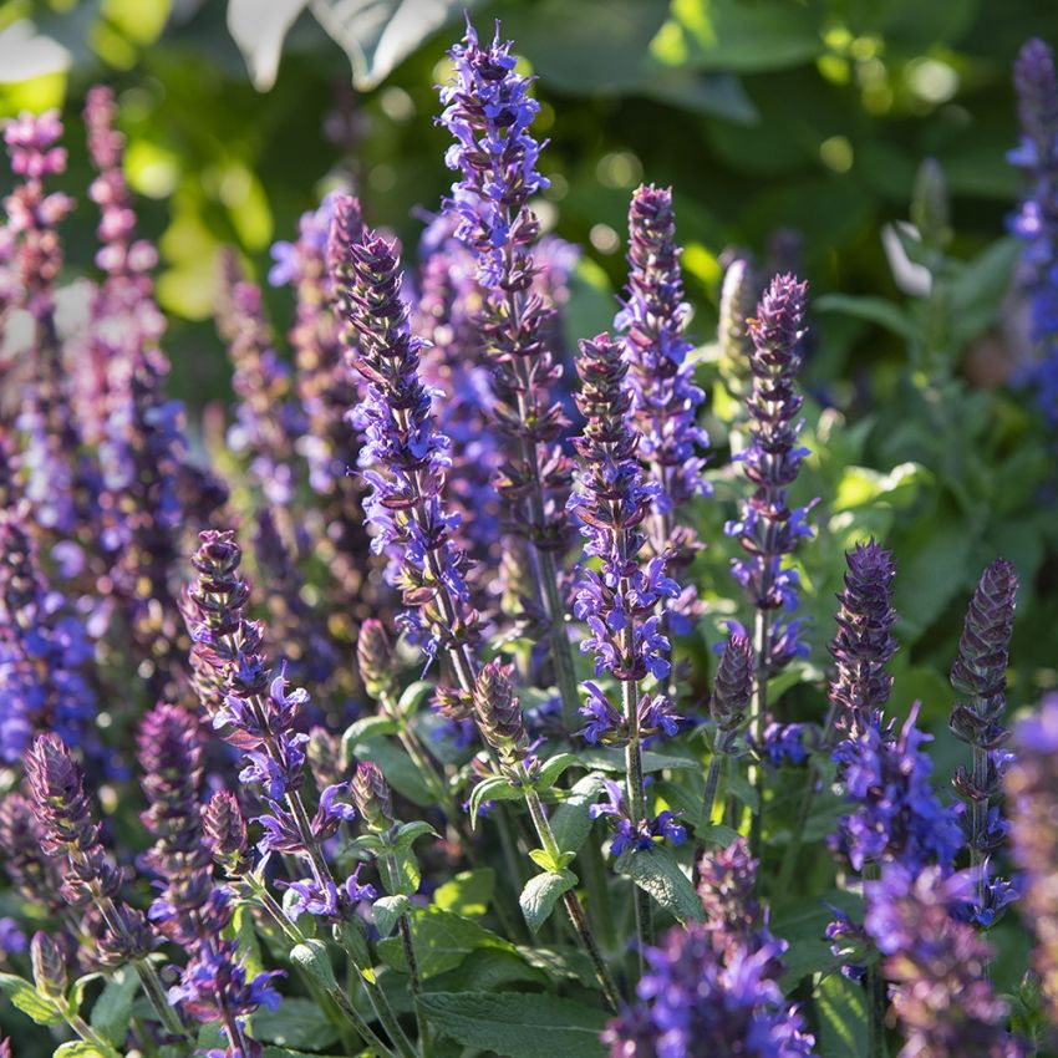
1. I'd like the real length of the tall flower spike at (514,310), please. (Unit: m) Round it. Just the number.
0.18
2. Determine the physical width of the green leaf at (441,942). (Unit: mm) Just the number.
18
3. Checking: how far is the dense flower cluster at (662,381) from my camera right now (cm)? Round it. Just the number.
61
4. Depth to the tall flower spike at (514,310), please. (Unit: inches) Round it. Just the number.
23
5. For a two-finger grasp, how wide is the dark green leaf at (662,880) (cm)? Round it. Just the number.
1
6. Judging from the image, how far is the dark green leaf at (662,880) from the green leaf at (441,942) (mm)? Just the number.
84
